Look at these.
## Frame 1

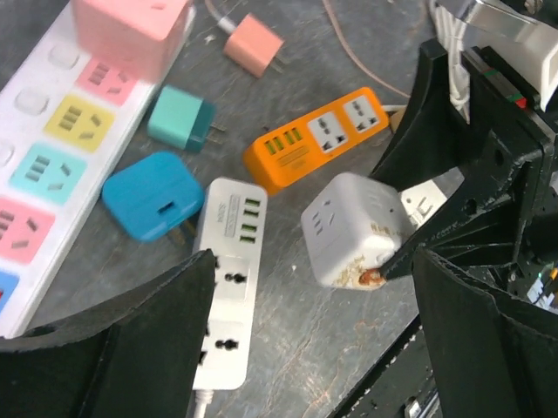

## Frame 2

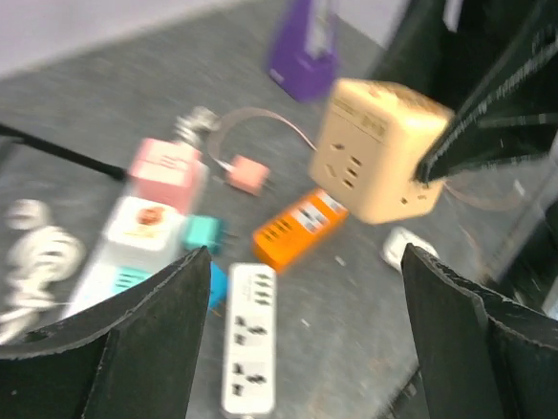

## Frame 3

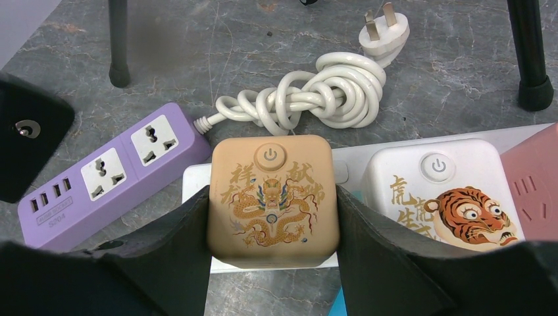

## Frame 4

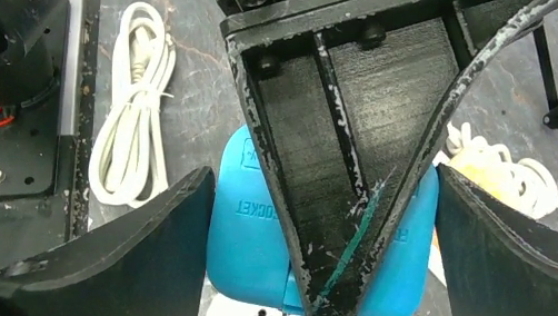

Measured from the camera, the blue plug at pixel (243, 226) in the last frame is 0.136 meters away.
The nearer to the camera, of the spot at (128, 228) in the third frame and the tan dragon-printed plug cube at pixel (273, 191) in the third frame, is the tan dragon-printed plug cube at pixel (273, 191) in the third frame.
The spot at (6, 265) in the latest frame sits 0.343 meters from the camera.
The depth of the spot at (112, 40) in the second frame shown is 0.729 meters.
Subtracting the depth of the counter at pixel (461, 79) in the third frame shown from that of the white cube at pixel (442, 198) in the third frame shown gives -0.107 meters.
